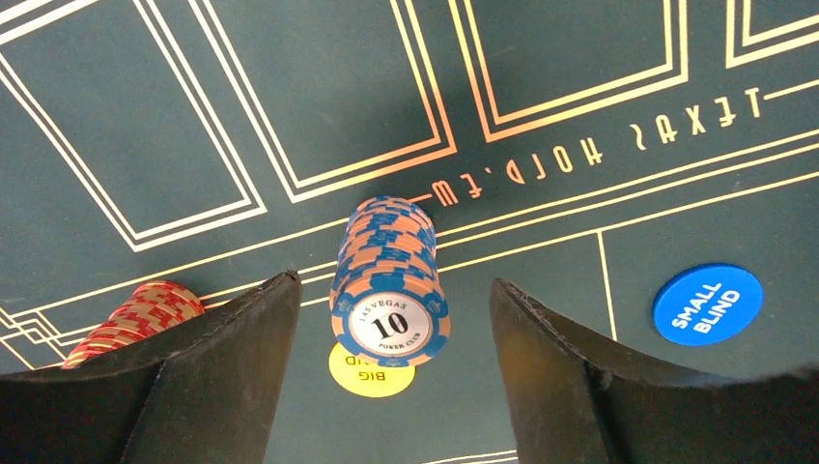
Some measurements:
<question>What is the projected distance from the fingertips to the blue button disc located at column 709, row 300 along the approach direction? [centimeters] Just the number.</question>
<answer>2.4</answer>
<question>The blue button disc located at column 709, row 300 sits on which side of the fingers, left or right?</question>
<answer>right</answer>
